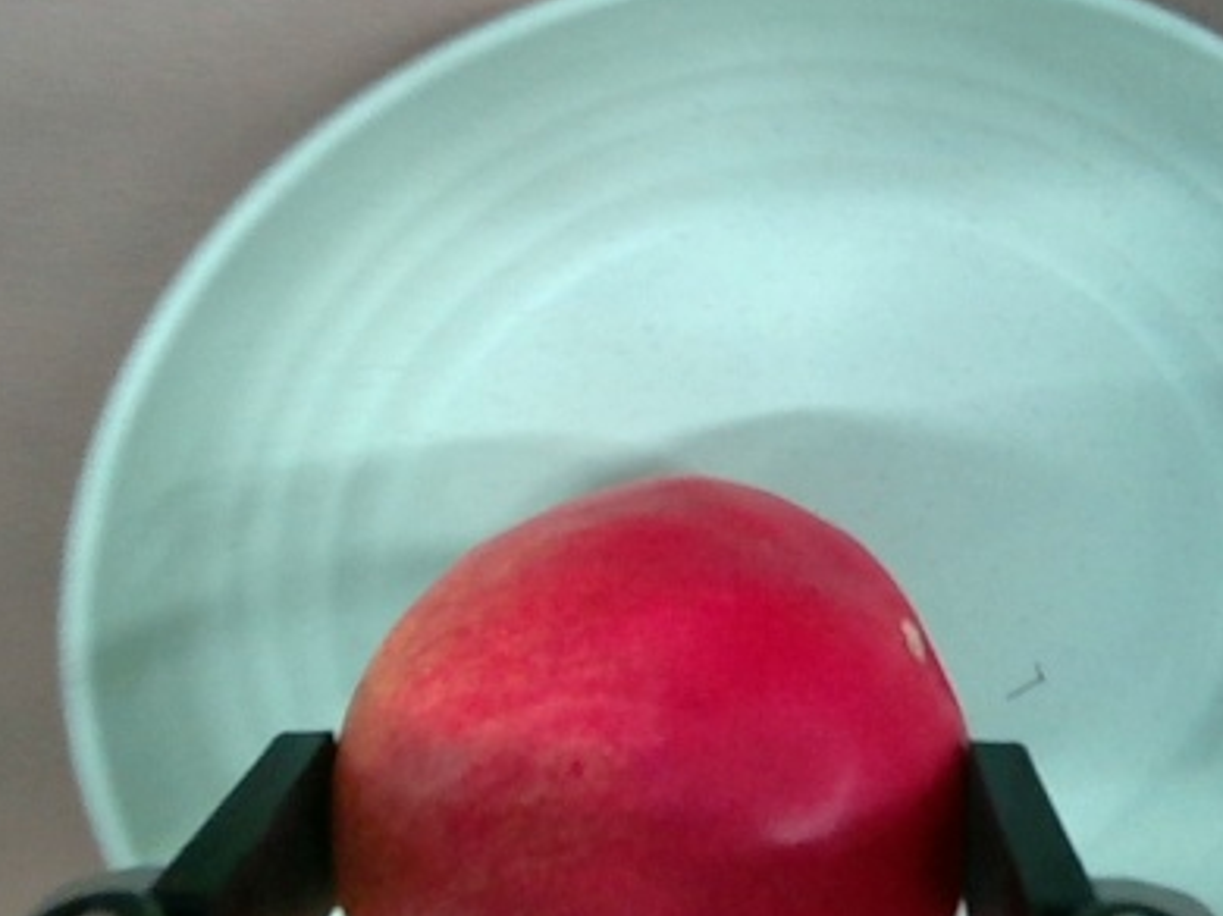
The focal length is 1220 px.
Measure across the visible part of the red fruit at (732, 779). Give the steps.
True size ≈ 7.3 cm
Edges: (337, 779), (961, 779)
Apparent size = 961 - 337 = 624 px
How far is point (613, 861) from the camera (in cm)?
12.6
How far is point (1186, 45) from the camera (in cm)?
16.9
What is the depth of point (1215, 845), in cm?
22.1
